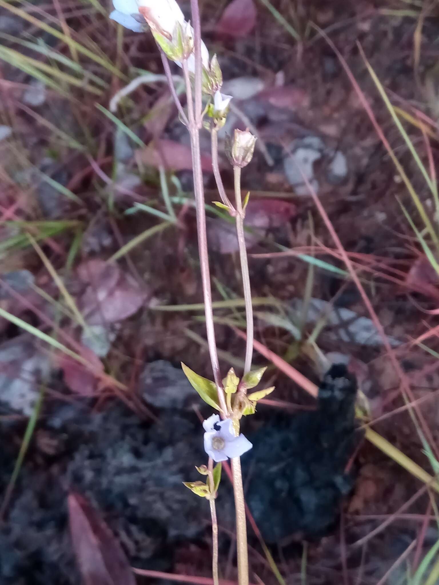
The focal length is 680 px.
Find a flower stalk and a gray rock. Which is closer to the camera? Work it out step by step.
Flower stalk: pixel (243, 270), depth ≈ 18.6 cm
Gray rock: pixel (303, 163), depth ≈ 25.1 cm
Depths: 18.6 < 25.1
Closer to the camera: flower stalk
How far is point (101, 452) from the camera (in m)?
0.233
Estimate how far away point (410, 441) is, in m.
0.231
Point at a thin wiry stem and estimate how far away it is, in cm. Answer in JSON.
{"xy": [203, 242], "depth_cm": 18.4}
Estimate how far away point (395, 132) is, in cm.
24.8
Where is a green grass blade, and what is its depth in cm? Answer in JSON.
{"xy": [220, 305], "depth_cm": 24.2}
